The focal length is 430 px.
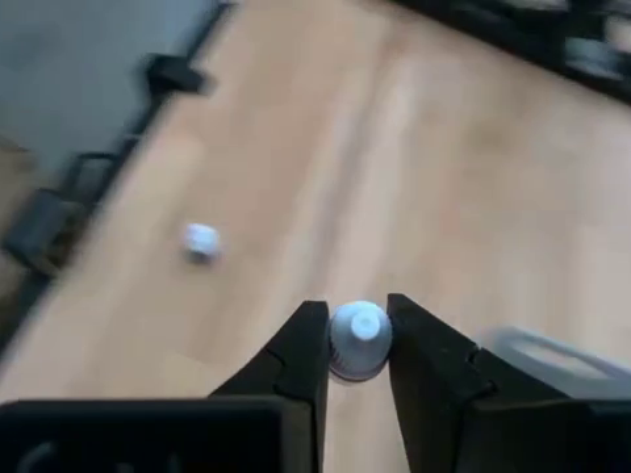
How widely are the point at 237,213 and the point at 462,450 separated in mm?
308

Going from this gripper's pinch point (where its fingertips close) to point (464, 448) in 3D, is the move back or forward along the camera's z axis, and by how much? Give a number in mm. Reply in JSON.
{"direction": "back", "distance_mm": 49}

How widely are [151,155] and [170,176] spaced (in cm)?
2.5

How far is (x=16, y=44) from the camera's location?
49.40 inches

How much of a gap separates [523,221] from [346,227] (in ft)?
0.60

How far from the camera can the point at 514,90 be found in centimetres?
49.7

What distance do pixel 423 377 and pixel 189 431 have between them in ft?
0.16

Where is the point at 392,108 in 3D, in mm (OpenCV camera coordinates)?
(79, -131, 441)

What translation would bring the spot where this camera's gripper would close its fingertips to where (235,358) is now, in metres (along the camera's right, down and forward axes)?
(-0.067, 0.067, 0.196)

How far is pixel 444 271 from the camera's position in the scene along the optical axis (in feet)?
1.23

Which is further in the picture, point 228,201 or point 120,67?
point 120,67

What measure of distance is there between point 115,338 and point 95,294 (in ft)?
0.12

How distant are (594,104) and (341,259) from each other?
15.82 inches

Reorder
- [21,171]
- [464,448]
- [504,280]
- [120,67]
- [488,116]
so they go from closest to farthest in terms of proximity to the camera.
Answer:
[464,448] → [504,280] → [488,116] → [21,171] → [120,67]

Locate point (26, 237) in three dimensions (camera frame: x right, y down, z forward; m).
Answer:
(-0.174, 0.000, 0.257)

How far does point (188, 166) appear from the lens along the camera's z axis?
361 millimetres

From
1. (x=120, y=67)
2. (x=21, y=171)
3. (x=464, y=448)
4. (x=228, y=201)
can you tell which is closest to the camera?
(x=464, y=448)

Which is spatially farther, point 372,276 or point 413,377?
point 372,276

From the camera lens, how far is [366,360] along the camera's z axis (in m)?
0.09

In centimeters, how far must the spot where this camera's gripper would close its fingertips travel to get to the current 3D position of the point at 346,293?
23.7

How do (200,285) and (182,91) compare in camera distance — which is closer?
(200,285)

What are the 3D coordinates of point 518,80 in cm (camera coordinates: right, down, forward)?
(24.0, -18.4, 50.6)

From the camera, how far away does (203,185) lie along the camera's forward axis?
0.36 m

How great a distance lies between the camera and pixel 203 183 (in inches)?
14.06

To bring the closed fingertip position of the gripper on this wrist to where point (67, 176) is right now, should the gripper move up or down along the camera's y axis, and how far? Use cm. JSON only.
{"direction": "up", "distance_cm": 6.1}

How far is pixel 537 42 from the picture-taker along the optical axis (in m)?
0.51

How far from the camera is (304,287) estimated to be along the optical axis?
13.34 inches
